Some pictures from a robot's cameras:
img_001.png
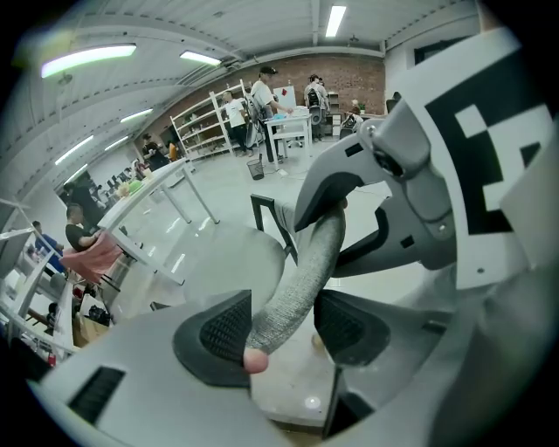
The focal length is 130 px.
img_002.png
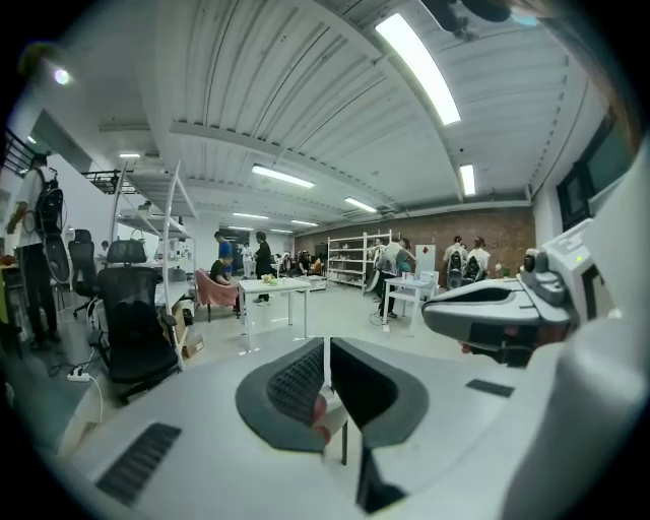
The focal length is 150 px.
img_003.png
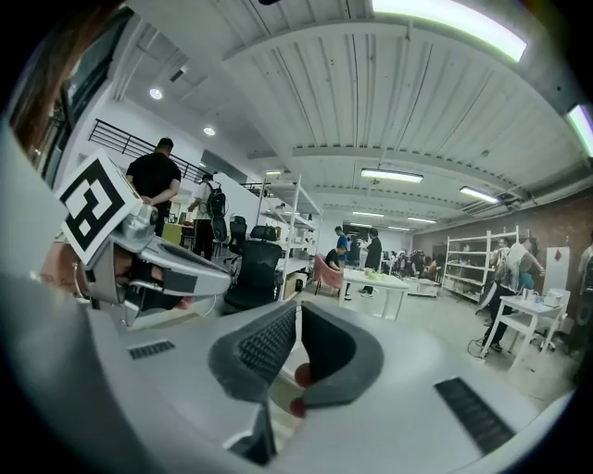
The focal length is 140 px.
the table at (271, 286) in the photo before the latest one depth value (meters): 1.68
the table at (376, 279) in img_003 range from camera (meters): 1.54
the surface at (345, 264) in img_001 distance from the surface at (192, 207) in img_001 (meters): 2.29
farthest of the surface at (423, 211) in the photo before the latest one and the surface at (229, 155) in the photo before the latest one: surface at (423, 211) in the photo before the latest one
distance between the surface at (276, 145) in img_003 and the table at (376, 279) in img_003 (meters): 2.63
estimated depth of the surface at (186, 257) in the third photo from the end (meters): 1.16
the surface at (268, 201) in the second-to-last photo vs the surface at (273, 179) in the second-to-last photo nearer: surface at (273, 179) in the second-to-last photo
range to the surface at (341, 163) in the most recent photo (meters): 2.91
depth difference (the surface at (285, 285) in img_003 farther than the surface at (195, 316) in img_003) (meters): 0.89
